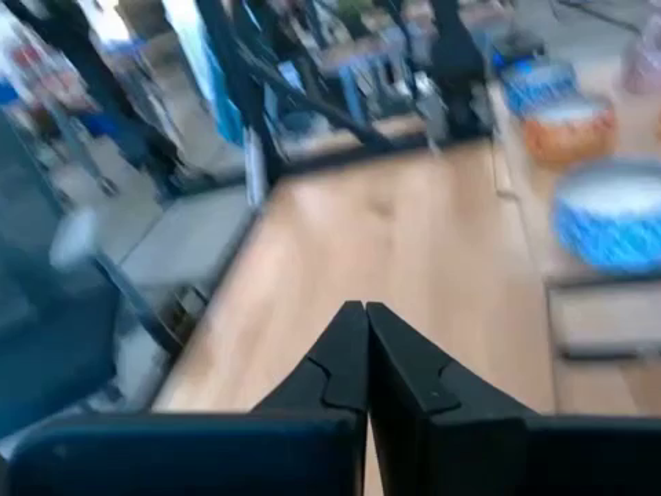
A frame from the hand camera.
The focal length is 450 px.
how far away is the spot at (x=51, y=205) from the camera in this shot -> About 1270 millimetres
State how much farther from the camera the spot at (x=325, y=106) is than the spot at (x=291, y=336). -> About 298 millimetres
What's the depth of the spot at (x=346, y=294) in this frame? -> About 525 millimetres
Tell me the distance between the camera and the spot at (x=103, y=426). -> About 35 millimetres
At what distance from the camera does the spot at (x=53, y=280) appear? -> About 1345 millimetres
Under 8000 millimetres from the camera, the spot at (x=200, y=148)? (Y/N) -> Y
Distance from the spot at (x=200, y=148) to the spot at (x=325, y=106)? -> About 3971 millimetres
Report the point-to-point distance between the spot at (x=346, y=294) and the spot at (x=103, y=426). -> About 493 millimetres
